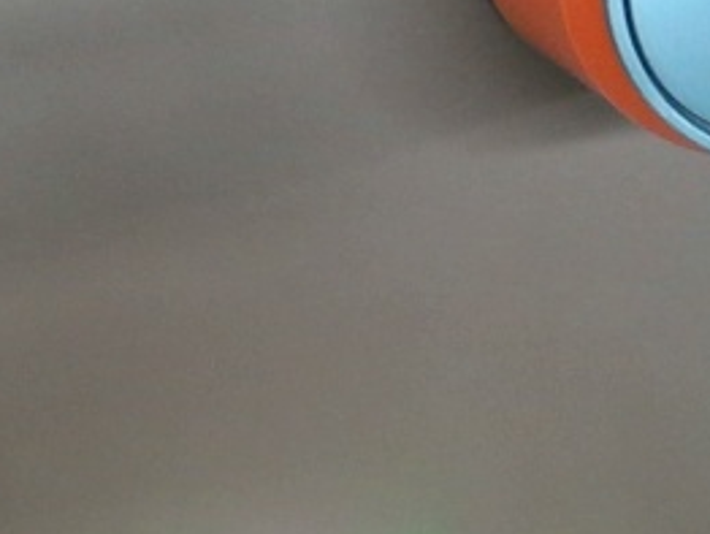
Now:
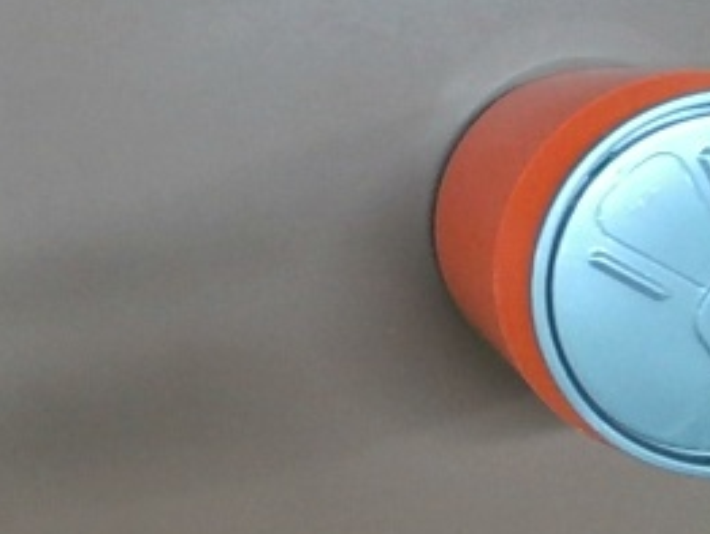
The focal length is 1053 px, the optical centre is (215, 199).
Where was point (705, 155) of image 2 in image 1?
out of view
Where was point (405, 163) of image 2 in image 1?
out of view
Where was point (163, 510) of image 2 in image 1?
[179, 224]
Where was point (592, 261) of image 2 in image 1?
out of view
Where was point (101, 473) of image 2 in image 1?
[113, 186]
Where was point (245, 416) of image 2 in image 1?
[264, 125]
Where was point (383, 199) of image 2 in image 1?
out of view
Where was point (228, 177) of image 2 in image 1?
out of view
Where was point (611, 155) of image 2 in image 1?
out of view
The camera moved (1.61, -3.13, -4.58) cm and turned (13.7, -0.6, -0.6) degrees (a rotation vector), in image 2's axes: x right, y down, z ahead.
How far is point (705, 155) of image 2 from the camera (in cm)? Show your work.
Same point in image 1: out of view, so can't triangulate
Estimated depth: about 42.8 cm
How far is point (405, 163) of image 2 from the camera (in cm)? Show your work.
Same point in image 1: out of view, so can't triangulate
Estimated depth: about 63.0 cm
